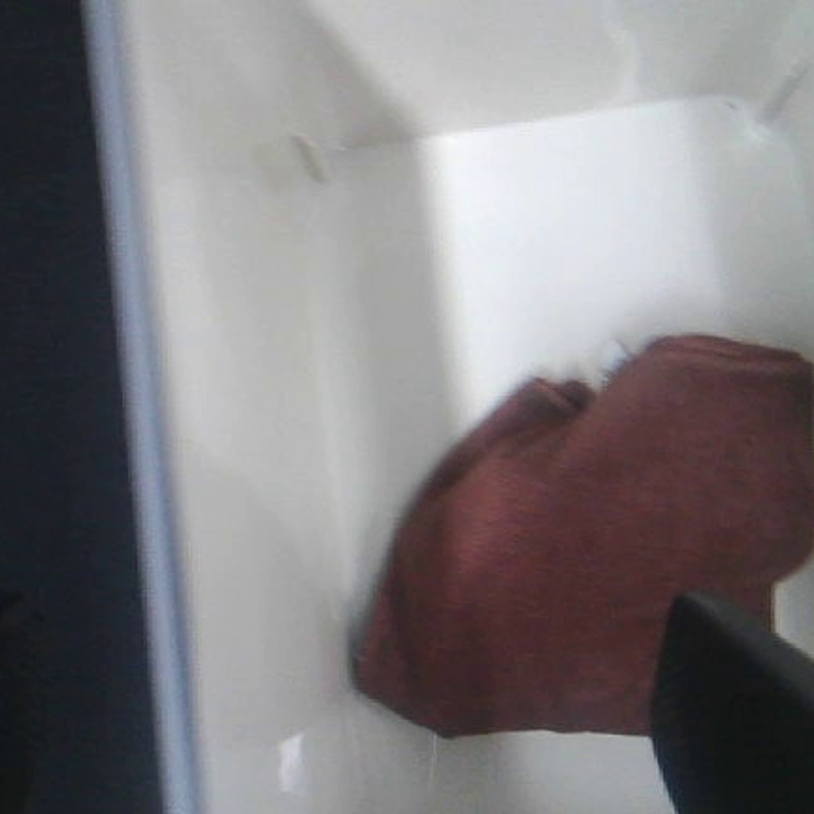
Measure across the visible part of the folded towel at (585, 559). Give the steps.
True size ≈ 14.3 cm
Edge pixels: (585, 383), (585, 732)
Size in pixels = 732 − 383 = 349 px
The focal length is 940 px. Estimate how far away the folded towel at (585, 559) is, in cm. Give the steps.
Distance = focal length × true size / size in pixels = 940 × 14.3 / 349 = 38.5 cm
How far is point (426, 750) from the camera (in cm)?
39.6
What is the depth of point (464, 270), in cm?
42.2
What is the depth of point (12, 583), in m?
0.430
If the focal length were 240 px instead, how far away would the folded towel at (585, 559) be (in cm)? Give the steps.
Distance = focal length × true size / size in pixels = 240 × 14.3 / 349 = 9.8 cm
